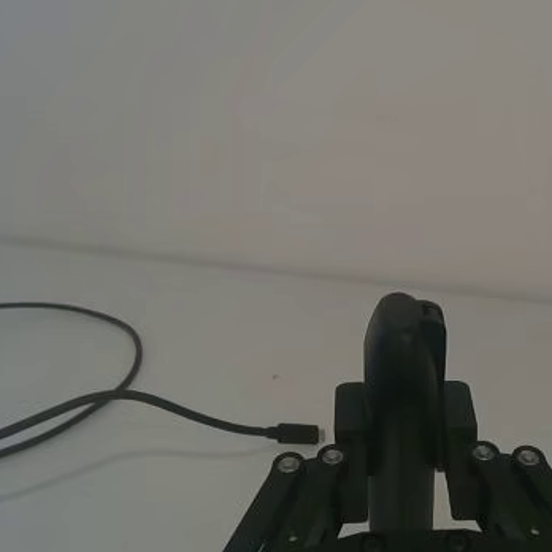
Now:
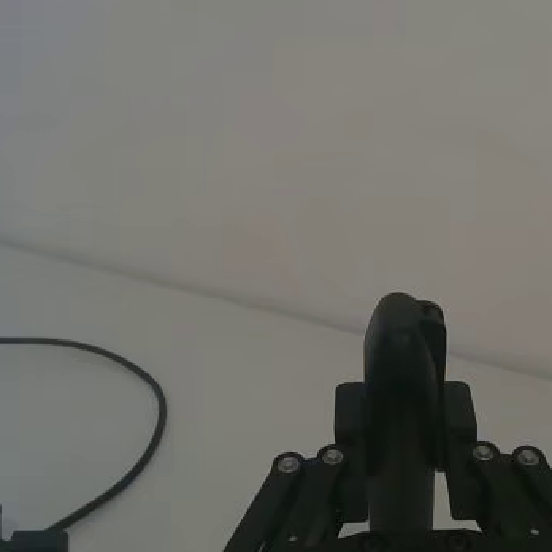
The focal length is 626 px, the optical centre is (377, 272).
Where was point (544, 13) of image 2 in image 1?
[419, 0]
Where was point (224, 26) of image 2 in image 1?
[157, 19]
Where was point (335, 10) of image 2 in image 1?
[253, 3]
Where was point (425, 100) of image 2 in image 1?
[332, 73]
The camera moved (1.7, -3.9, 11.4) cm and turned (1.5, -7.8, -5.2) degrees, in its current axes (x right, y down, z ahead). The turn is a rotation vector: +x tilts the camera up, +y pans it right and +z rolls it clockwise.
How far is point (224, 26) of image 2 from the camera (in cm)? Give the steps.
Match in image 1: (157, 19)
Lens distortion: small
Corrected for the turn = (157, 19) rotated by (-1.5, 7.8, 5.2) degrees = (272, 32)
Disparity in x = 272 - 224 = 48 px
Pixels from centre = 272 - 377 = -105 px
Depth = (focal length * move right - pixels from centre * move ahead) / disparity = (626 * 1.7 - (-105) * 11.4) / 48 = (1064.2 - (-1197)) / 48 = 2261.2 / 48 = 47.1 cm
